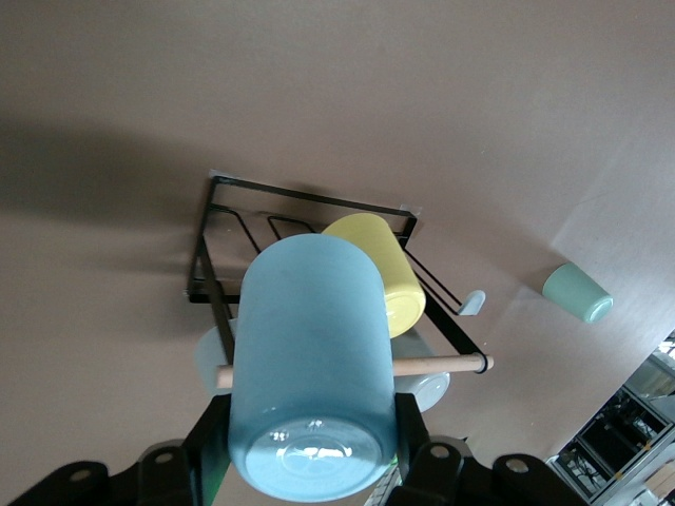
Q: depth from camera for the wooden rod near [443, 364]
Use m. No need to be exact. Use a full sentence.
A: In camera coordinates, the wooden rod near [443, 364] has a depth of 0.33 m.
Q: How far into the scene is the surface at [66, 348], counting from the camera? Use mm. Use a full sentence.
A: The surface at [66, 348] lies at roughly 391 mm from the camera.
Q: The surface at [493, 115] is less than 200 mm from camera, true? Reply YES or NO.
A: NO
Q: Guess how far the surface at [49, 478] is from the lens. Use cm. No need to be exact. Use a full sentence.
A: In this image, the depth of the surface at [49, 478] is roughly 10 cm.
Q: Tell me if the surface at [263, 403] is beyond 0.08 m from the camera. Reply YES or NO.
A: YES
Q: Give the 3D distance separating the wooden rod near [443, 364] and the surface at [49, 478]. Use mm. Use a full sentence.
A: The vector from the wooden rod near [443, 364] to the surface at [49, 478] has a length of 282 mm.
